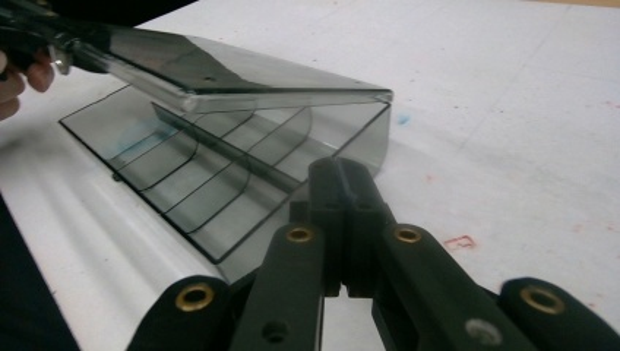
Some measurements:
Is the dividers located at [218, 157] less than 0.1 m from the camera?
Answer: no
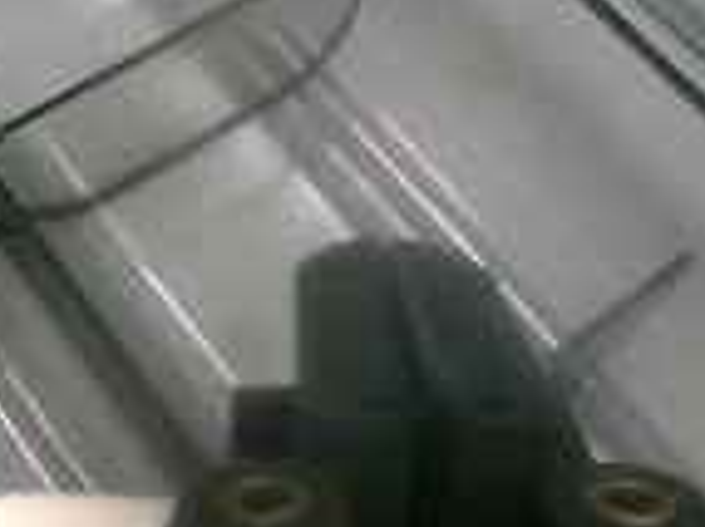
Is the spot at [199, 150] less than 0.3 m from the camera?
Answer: yes
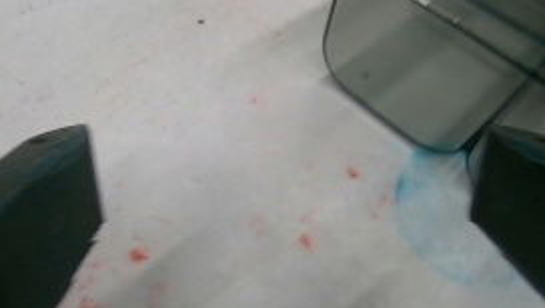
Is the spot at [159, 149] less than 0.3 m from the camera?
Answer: yes
